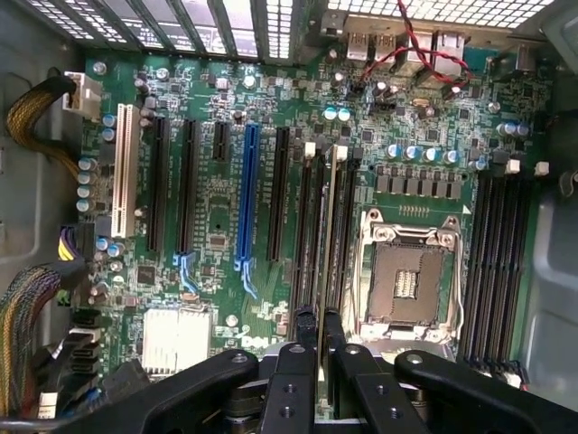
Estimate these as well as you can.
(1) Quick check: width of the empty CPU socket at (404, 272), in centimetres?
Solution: 5 centimetres, roughly.
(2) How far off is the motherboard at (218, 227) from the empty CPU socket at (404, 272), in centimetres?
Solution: They're about 13 centimetres apart.
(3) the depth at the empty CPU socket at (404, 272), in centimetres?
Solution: Maybe 25 centimetres.
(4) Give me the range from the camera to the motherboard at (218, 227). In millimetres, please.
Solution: The depth is 247 millimetres.
